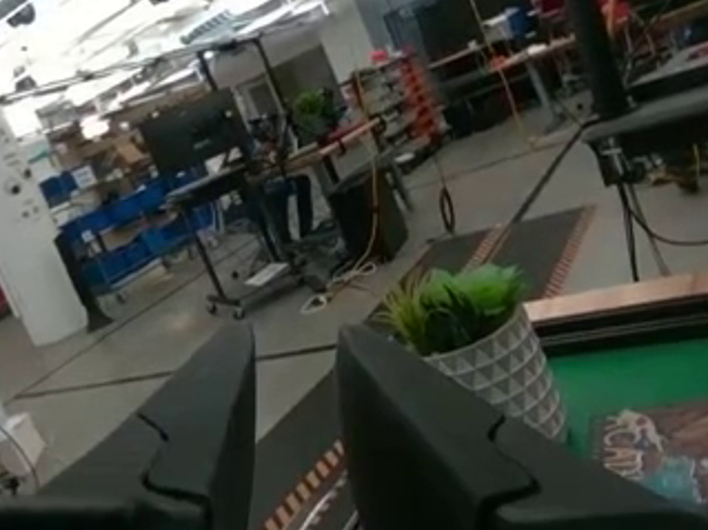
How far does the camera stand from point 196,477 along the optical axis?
6.1 centimetres

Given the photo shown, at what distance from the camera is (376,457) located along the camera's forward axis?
0.285 feet

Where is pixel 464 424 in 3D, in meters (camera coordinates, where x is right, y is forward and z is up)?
(0.011, 0.076, -0.016)

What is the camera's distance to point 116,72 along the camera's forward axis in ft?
18.911

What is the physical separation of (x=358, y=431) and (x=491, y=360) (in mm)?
681

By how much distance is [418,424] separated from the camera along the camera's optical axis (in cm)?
7.5

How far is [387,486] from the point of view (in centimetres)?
8.3

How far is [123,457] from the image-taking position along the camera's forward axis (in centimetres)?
6.4

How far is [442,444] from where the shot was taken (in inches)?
2.83

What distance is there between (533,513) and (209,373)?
0.136 feet

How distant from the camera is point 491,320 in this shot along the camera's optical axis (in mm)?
775

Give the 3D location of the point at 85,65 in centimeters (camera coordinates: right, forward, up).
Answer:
(-225.9, 571.2, 168.5)

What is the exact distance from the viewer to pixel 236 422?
0.074 m

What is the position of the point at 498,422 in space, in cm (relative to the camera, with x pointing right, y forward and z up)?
(1.5, 7.9, -1.6)
